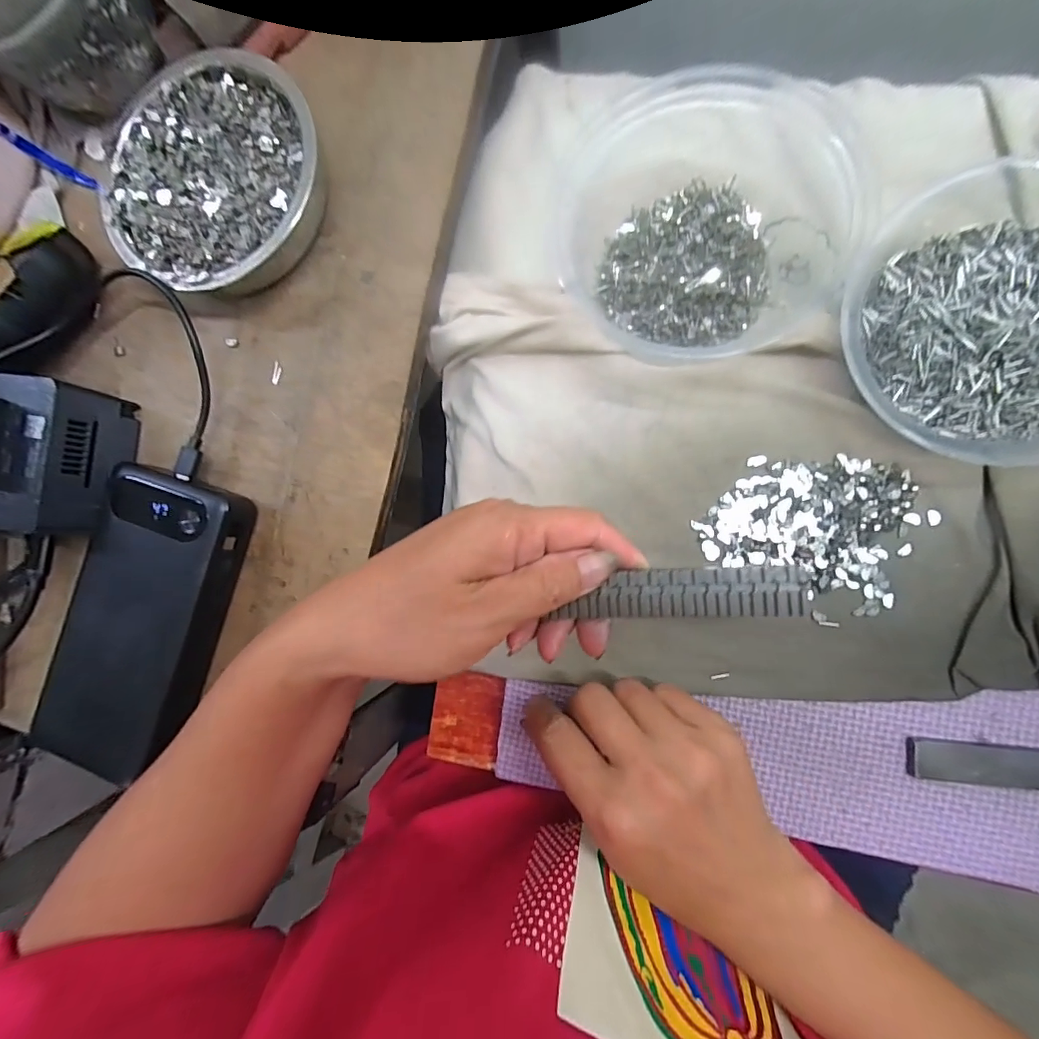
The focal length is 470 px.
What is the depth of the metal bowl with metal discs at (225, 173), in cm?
24.9
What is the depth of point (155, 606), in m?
0.231
